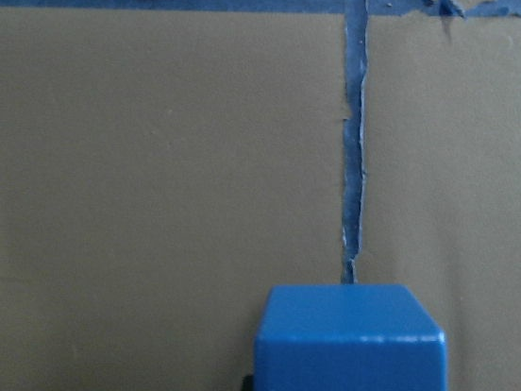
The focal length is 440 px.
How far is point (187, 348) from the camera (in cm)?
17.6
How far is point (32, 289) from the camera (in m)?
0.174
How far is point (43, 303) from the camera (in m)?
0.175
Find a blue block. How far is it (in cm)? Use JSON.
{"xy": [326, 338], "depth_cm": 11.8}
